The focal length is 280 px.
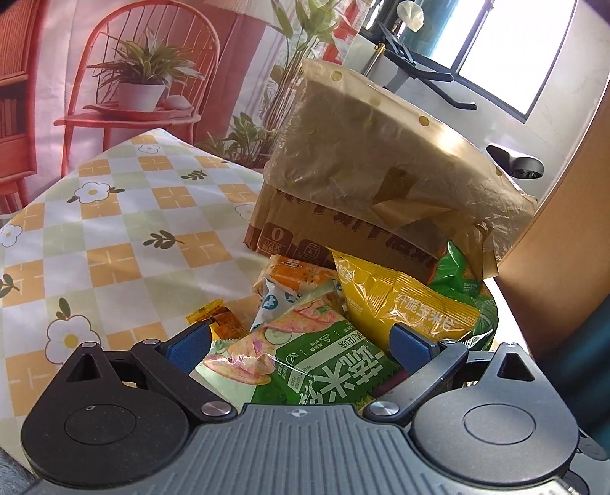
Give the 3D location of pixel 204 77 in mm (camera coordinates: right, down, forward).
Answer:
(-278, -527, 680)

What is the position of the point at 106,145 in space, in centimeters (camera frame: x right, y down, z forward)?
(-55.4, -32.2, 63.3)

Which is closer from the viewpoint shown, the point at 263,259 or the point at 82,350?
the point at 82,350

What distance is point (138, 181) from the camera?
14.41 inches

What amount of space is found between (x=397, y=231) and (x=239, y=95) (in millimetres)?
779

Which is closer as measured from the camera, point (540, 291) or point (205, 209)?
point (205, 209)

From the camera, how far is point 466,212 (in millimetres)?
256

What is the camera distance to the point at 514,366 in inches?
2.91

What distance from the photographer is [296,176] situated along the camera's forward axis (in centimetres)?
27.6

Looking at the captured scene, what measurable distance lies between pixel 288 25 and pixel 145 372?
983 mm

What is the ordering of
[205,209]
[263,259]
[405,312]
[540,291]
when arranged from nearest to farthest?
[405,312] → [263,259] → [205,209] → [540,291]

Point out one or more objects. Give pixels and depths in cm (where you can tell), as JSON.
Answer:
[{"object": "yellow chip bag", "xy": [403, 300], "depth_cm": 17.6}, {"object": "small amber sweet", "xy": [219, 318], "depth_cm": 25.1}, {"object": "checked bench", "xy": [114, 213], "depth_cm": 30.2}, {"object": "taped cardboard box", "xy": [365, 160], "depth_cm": 25.3}, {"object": "green rice-cracker packet", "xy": [324, 369]}]

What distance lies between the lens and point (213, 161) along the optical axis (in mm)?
495

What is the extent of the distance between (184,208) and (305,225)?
0.174m

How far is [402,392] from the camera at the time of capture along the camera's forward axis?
0.220 ft

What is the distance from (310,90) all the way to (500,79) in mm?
1468

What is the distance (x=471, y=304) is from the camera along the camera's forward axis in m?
0.217

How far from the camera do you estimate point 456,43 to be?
1065 mm
